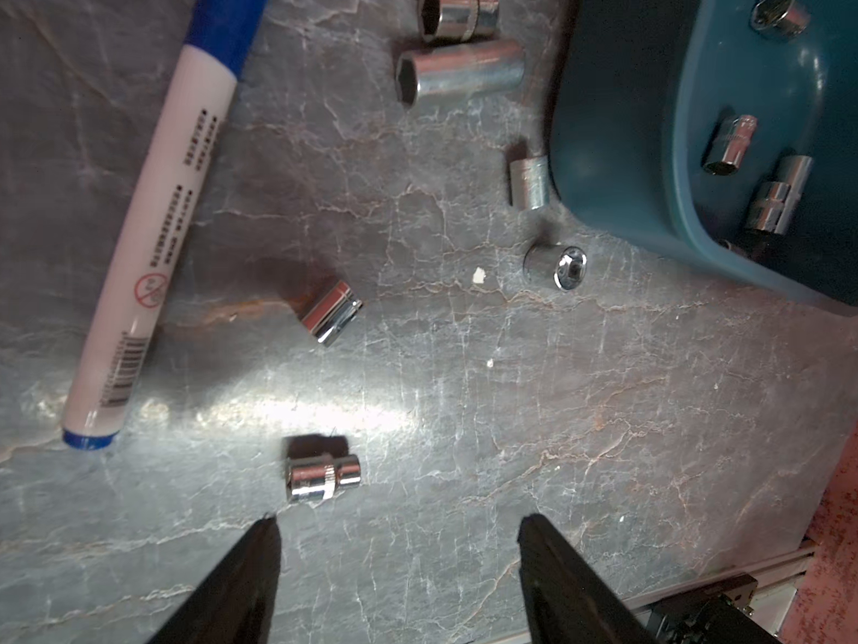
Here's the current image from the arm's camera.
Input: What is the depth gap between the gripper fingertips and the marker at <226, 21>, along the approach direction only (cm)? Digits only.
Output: 6.1
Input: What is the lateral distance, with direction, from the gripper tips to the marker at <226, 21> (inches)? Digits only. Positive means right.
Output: -1.8
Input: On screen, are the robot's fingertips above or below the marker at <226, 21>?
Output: below
